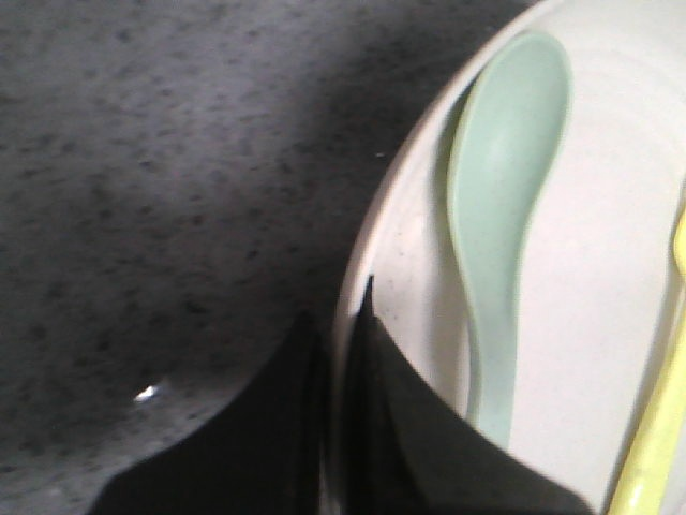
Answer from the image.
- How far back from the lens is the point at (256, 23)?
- Looks like 16.0 centimeters.
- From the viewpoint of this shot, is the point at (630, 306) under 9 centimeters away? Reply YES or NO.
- NO
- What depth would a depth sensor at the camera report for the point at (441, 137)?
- It's about 14.7 centimeters away.
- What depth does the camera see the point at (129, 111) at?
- Somewhere near 14.0 centimeters.
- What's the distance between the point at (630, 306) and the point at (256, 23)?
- approx 16.8 centimeters
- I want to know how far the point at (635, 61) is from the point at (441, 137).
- Just about 8.3 centimeters.
